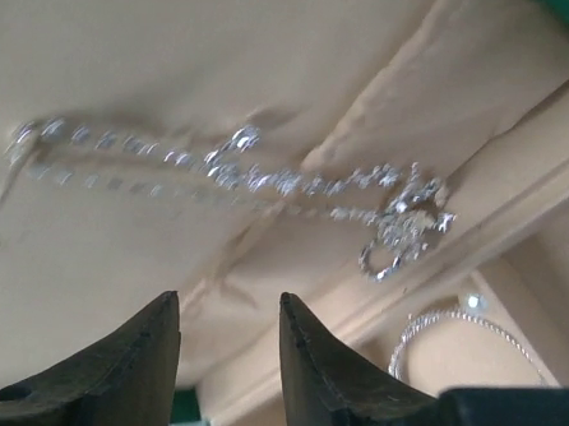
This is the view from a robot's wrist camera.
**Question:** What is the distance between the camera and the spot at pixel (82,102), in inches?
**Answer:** 3.6 inches

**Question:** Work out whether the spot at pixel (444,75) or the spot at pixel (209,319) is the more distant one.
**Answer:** The spot at pixel (209,319)

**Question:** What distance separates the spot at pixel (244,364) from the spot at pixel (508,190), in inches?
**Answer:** 5.4 inches

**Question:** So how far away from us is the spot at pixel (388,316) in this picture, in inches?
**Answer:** 7.0 inches

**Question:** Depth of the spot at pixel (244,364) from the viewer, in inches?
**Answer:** 8.9 inches

